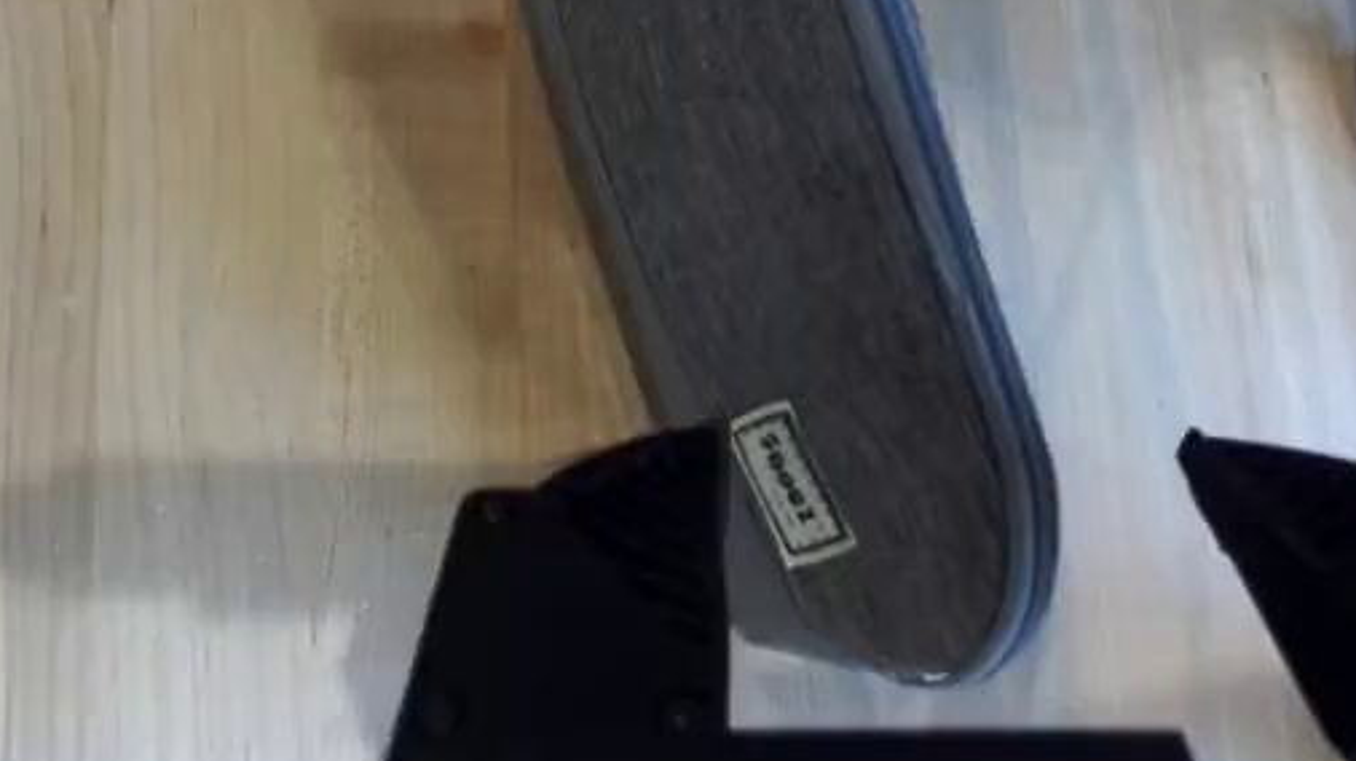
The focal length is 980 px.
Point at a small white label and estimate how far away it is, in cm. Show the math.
Location: (791, 489)
Edges: (752, 412), (824, 561)
Span in pixels = √((824 - 752)² + (561 - 412)²) = 165 px
Physical span ≈ 3.8 cm
Distance = focal length × physical span / span in pixels = 980 × 3.8 / 165 = 22.6 cm
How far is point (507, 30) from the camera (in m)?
0.266
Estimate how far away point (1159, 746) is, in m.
0.103
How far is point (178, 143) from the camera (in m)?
0.233
